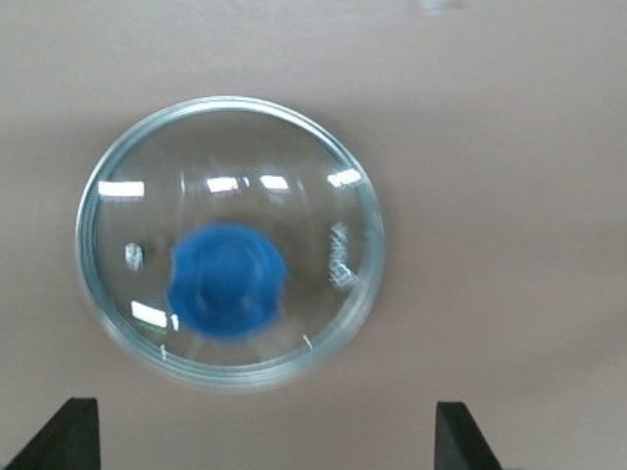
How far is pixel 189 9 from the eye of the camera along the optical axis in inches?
11.51

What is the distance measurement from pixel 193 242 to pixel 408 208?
0.425 feet

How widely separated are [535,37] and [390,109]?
90 millimetres

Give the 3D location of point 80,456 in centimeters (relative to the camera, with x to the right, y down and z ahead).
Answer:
(-5.6, 5.3, 14.0)

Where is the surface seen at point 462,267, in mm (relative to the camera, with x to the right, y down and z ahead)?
(91, 19, 352)

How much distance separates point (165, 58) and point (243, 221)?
0.10 meters

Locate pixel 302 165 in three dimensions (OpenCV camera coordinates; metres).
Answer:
(-0.006, -0.039, 0.319)

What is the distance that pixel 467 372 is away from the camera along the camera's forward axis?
1.229 ft

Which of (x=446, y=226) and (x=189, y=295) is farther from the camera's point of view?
(x=446, y=226)

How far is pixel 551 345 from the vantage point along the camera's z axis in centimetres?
37.4

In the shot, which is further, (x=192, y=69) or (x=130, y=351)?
(x=130, y=351)

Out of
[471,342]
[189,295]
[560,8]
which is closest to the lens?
[189,295]

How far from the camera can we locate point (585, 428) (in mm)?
396

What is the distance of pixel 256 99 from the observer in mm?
309

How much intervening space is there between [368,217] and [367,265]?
0.095 ft

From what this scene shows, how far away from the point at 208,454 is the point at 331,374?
97 millimetres

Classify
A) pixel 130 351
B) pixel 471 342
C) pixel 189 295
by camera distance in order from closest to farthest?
pixel 189 295 → pixel 130 351 → pixel 471 342

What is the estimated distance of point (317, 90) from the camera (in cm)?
31.1

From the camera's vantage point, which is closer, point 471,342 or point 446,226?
point 446,226

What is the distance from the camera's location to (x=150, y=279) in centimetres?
33.1

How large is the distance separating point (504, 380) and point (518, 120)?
6.67 inches

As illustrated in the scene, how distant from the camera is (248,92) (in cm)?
30.8

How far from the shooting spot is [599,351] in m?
0.38
